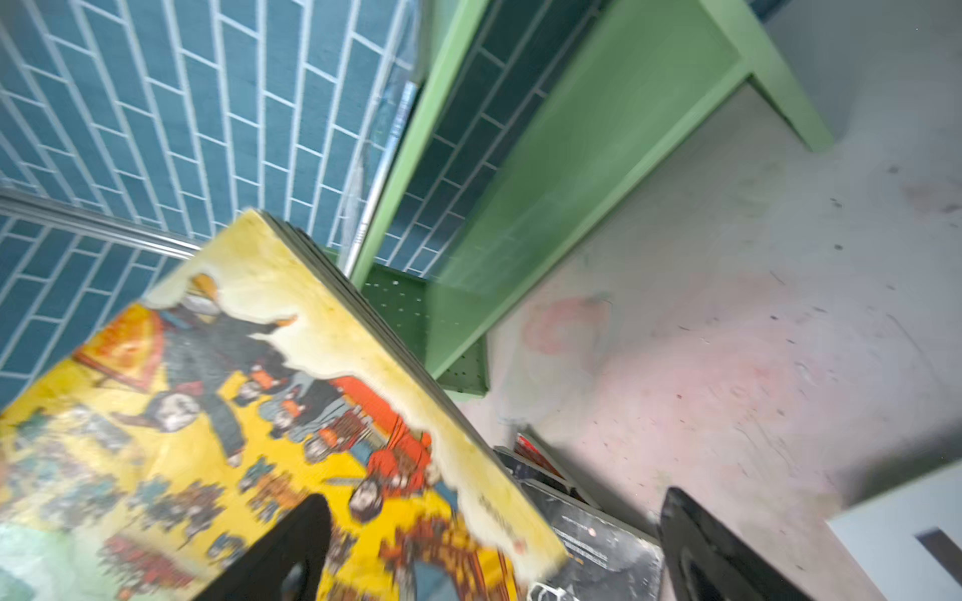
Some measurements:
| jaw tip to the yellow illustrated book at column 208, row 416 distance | 124 millimetres |
